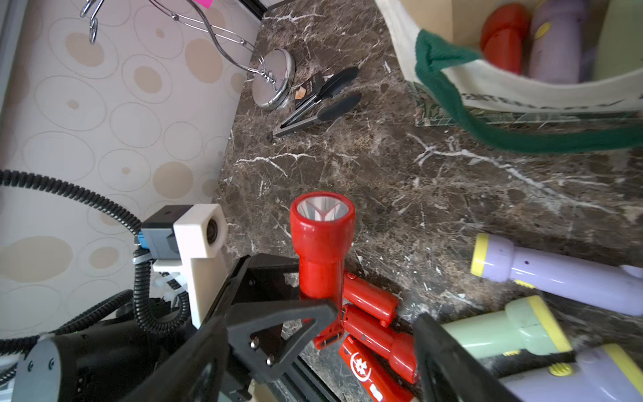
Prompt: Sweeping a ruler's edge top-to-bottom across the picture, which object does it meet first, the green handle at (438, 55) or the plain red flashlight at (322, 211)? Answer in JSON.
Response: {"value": "the green handle"}

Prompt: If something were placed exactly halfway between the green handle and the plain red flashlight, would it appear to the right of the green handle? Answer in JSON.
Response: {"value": "no"}

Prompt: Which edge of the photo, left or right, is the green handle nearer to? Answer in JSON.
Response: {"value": "right"}

